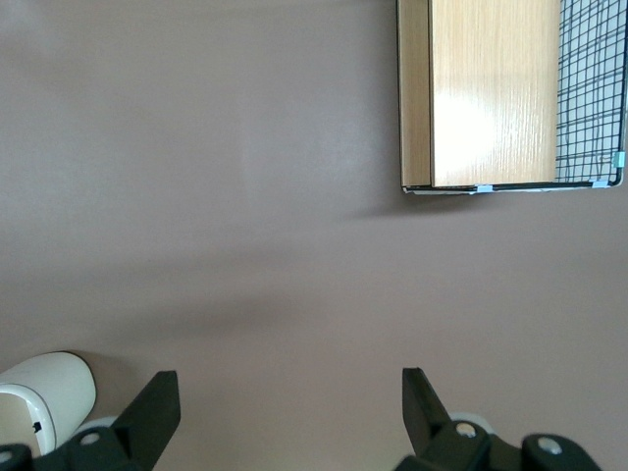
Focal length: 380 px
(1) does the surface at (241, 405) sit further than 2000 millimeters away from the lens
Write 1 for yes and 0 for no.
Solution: 0
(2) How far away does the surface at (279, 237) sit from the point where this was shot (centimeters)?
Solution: 62 centimeters
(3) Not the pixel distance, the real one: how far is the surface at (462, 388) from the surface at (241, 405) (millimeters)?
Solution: 389 millimeters
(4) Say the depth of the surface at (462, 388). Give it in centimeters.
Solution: 67 centimeters
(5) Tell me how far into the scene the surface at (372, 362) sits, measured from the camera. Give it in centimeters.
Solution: 65 centimeters
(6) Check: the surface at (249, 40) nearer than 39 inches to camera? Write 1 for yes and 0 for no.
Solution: 1
